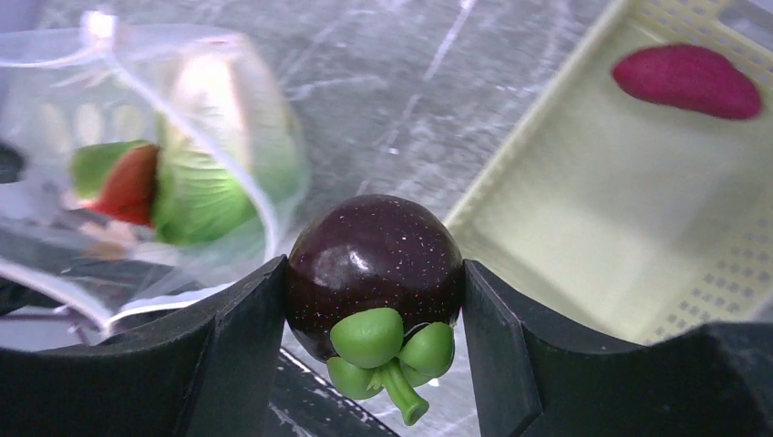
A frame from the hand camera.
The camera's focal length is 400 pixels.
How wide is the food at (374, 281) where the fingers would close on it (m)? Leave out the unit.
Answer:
0.057
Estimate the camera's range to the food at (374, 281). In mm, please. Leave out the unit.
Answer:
113
